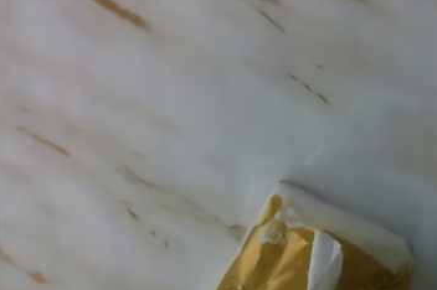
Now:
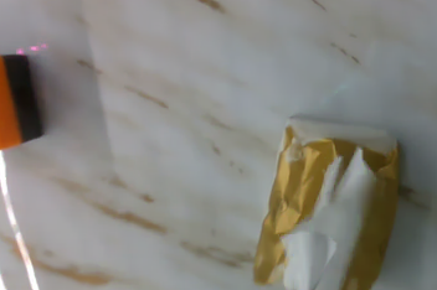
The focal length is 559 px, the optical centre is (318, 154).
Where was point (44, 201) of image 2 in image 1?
out of view
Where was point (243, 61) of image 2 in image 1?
[175, 97]
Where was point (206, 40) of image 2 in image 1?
[126, 67]
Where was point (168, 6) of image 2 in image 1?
[76, 22]
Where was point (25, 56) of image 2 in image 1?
out of view
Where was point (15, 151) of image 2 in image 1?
out of view
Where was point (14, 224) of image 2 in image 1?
out of view
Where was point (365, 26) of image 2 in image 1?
[337, 56]
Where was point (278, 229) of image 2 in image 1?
out of view
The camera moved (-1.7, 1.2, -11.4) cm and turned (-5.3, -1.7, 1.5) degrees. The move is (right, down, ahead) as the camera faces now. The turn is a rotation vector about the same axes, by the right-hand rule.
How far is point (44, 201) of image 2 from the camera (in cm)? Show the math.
Same point in image 1: out of view, so can't triangulate
Depth ≈ 49.2 cm
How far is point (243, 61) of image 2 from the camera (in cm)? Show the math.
Same point in image 1: (175, 97)
Lens distortion: small
Without the rotation = (175, 97) rotated by (5.3, 1.7, -1.5) degrees = (189, 48)
Disparity in x = 189 − 243 = -54 px
Pixels from centre = 189 − 318 = -129 px
Depth = (focal length × move right − pixels from centre × move ahead) ÷ disparity = (559 × (-1.7) − (-129) × (-11.4)) ÷ (-54) = (-950.3 − 1470.6) ÷ (-54) = -2420.9 ÷ (-54) = 44.8 cm
